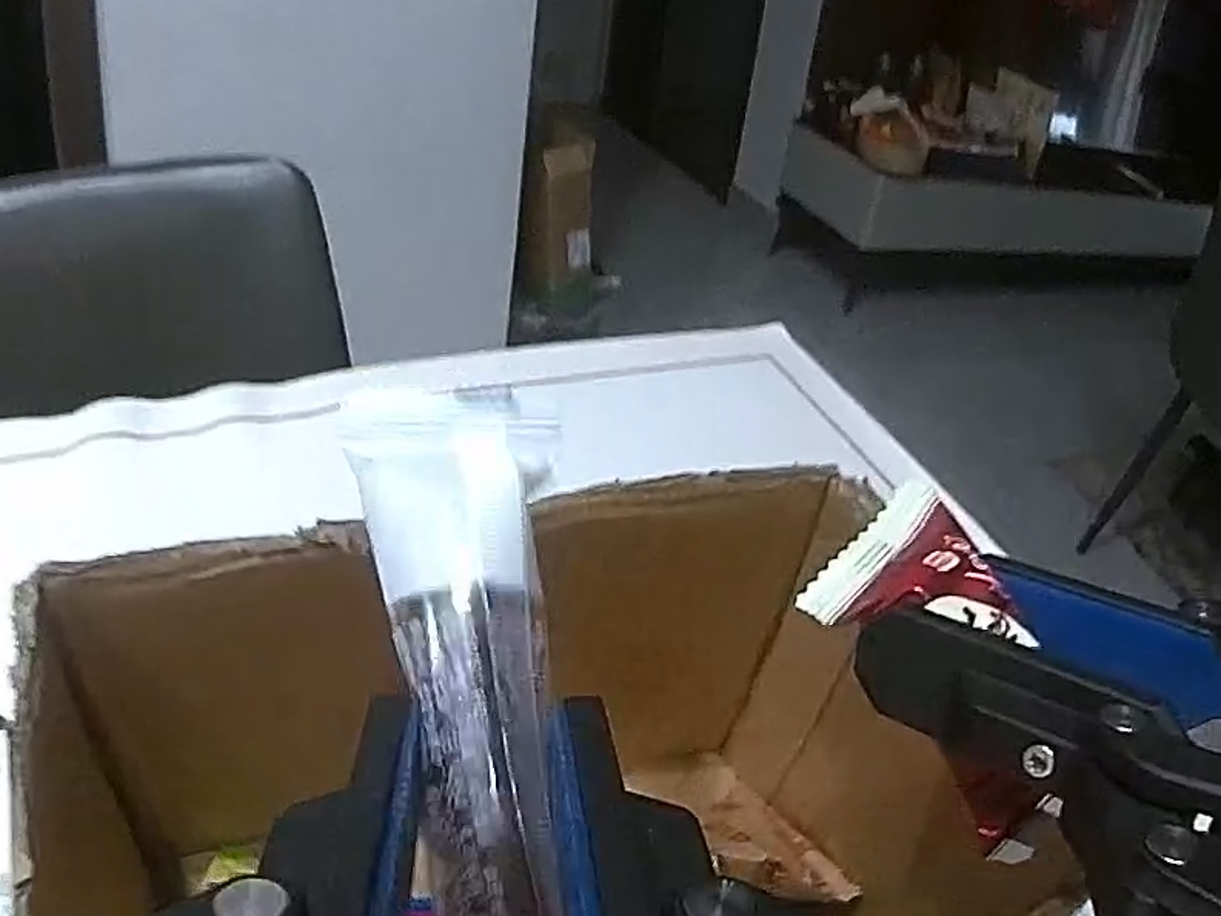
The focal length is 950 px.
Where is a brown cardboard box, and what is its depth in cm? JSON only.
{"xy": [568, 150], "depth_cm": 138.8}
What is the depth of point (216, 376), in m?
0.571
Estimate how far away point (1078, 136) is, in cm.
251.2
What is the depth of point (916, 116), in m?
2.076
